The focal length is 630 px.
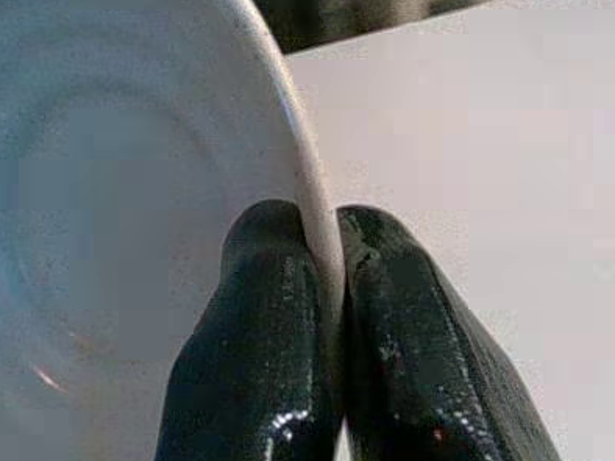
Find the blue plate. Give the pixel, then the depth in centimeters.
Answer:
(33, 199), 14.4 centimeters

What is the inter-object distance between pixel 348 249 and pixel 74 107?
3.26 inches

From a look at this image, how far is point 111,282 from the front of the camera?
14.1cm

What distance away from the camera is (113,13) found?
0.373 ft

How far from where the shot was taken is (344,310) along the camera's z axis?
0.077 meters

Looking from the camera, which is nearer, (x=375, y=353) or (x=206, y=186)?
(x=375, y=353)

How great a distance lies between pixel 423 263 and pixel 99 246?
8.9 centimetres

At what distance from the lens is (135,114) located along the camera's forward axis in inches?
5.00

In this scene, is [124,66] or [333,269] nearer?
[333,269]

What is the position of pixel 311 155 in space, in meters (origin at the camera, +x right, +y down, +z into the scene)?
(0.000, -0.009, 0.074)

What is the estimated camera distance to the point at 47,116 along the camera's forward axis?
136 millimetres

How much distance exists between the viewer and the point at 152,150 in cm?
12.8

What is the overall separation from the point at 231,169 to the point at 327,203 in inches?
1.73

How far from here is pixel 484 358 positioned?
6.6 cm

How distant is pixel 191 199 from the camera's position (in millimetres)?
127

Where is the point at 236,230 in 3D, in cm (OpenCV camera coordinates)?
(-1.0, 0.0, 8.8)

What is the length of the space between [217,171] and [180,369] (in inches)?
2.38

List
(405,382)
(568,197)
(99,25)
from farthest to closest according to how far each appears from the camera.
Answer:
(568,197), (99,25), (405,382)
